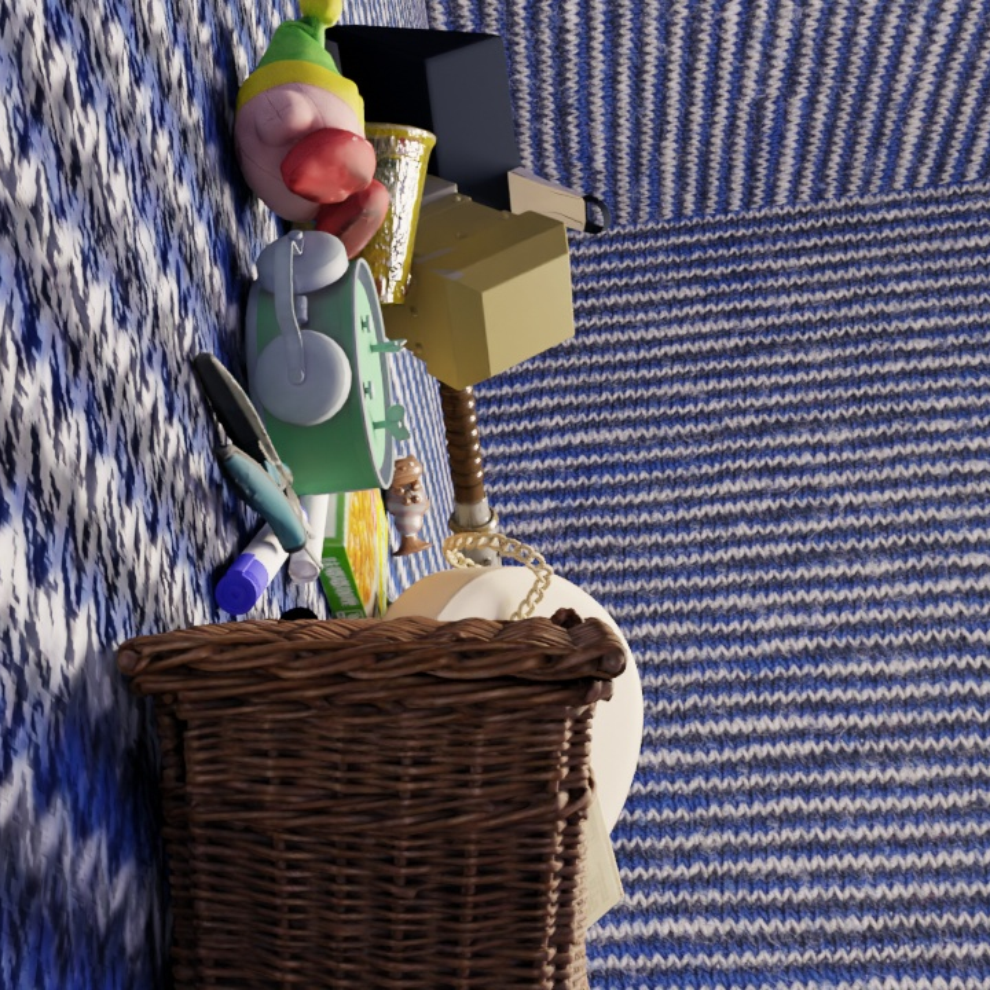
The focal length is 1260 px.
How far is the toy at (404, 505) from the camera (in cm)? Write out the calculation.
Edge pixels: (400, 457), (415, 553)
Real span parallel to the image plane ≈ 9.0 cm
Span in pixels = √((415 − 400)² + (553 − 457)²) = 97 px
Distance = focal length × real span / span in pixels = 1260 × 9.0 / 97 = 116.9 cm
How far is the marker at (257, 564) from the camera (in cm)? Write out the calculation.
Edge pixels: (276, 536), (224, 611)
Real span parallel to the image plane ≈ 4.4 cm
Span in pixels = √((276 − 224)² + (611 − 536)²) = 91 px
Distance = focal length × real span / span in pixels = 1260 × 4.4 / 91 = 60.9 cm
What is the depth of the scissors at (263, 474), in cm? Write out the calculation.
Edge pixels: (198, 353), (315, 570)
Real span parallel to the image plane ≈ 11.2 cm
Span in pixels = √((315 − 198)² + (570 − 353)²) = 247 px
Distance = focal length × real span / span in pixels = 1260 × 11.2 / 247 = 57.1 cm
